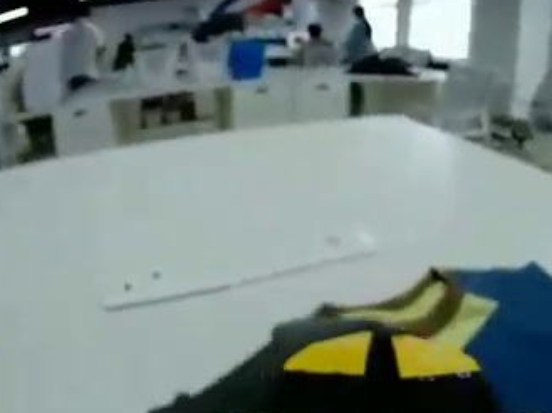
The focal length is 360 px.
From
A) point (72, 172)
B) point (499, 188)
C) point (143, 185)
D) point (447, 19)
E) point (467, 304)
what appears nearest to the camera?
point (467, 304)

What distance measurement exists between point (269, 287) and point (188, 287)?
8.0 centimetres

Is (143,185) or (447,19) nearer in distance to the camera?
(143,185)

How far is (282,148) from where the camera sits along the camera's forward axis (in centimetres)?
73.2

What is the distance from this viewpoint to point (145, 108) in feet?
14.360

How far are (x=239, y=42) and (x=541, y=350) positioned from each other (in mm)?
2325

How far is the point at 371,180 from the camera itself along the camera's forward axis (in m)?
0.555

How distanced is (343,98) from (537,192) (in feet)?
6.556

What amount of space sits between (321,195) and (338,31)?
5609mm

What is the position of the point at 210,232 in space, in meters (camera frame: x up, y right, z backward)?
(-0.032, -0.081, -0.435)

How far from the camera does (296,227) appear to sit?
0.431 meters

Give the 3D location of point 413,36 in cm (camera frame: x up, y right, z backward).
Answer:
(272.9, 206.1, -490.3)

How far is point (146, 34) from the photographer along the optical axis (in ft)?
17.964

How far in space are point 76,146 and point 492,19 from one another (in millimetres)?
4353

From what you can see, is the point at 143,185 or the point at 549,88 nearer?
the point at 143,185

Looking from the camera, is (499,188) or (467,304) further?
(499,188)

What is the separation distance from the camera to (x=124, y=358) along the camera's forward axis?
256mm

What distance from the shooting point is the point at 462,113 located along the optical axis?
85.84 inches

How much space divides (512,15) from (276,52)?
12.097 ft

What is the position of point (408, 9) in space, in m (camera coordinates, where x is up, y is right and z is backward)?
(3.254, 2.001, -4.917)

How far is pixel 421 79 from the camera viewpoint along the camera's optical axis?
2.301 meters

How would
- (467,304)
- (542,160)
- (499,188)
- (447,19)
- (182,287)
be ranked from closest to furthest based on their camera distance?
(467,304) < (182,287) < (499,188) < (542,160) < (447,19)

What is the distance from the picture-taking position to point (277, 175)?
1.948 ft
